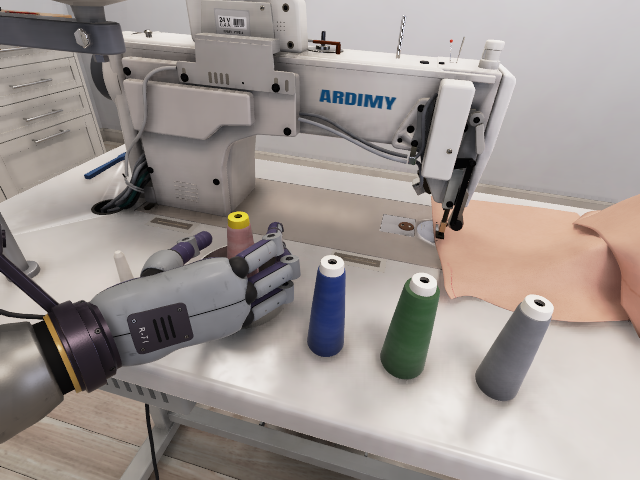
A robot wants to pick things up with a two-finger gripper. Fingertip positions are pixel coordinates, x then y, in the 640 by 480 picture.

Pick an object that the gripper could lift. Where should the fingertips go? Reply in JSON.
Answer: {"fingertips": [[494, 317], [556, 349]]}

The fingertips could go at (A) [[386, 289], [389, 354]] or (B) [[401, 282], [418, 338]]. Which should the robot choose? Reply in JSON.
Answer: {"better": "B", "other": "slips"}

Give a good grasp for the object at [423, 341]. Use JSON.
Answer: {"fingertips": [[382, 302], [451, 312]]}

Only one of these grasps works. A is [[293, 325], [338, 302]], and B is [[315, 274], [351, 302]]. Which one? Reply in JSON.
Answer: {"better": "B", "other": "finger_hits_object"}

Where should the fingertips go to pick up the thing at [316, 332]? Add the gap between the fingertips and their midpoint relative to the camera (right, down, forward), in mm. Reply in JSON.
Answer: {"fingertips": [[300, 302], [356, 278]], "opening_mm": 64, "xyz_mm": [9, 46, 330]}

